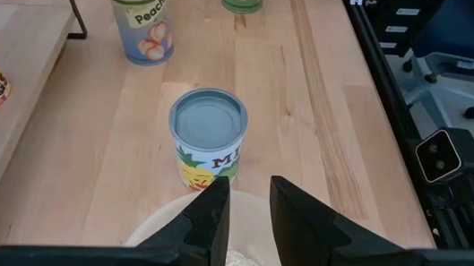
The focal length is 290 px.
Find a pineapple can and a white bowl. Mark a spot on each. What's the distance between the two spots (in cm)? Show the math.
Pineapple can: at (207, 115), depth ≈ 24.0 cm
White bowl: at (251, 237), depth ≈ 26.1 cm
Difference in the image plane ≈ 11.5 cm
Depth difference = 26.1 − 24.0 = 2.1 cm
Distance = √(difference in the image plane² + depth difference²) = √(11.5² + 2.1²) = 11.7 cm
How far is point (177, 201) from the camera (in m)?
0.237
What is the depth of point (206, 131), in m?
0.233
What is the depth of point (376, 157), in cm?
32.4
